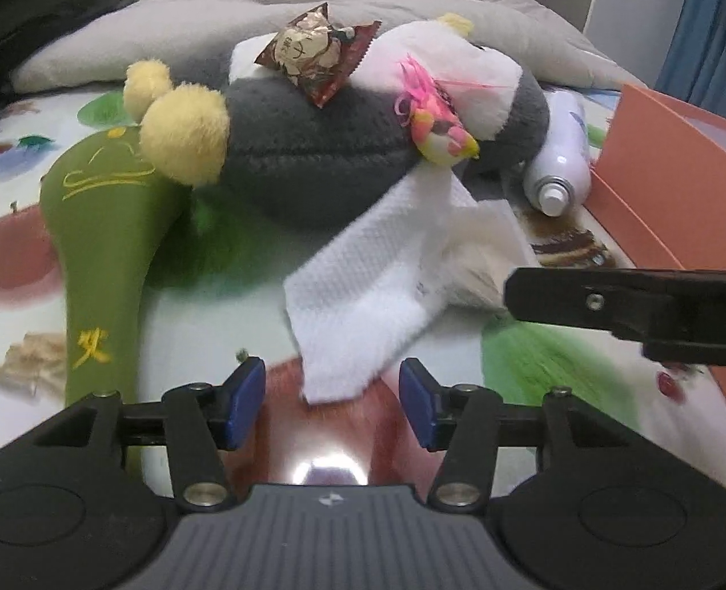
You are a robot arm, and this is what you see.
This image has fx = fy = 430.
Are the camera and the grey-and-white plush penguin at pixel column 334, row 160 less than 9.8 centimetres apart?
no
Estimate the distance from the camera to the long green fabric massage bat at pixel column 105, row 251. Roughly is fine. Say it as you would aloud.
seventeen centimetres
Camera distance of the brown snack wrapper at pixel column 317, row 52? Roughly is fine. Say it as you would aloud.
seventeen centimetres
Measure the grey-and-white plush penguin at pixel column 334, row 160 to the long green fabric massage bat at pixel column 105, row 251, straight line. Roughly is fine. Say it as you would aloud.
twelve centimetres
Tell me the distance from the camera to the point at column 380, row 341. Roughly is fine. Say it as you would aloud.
twenty-one centimetres
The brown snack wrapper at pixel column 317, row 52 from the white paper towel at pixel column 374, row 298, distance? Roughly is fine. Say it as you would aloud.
twelve centimetres
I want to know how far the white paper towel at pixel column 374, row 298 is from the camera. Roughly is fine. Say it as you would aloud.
twenty-two centimetres
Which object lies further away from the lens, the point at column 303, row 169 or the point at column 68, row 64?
the point at column 68, row 64
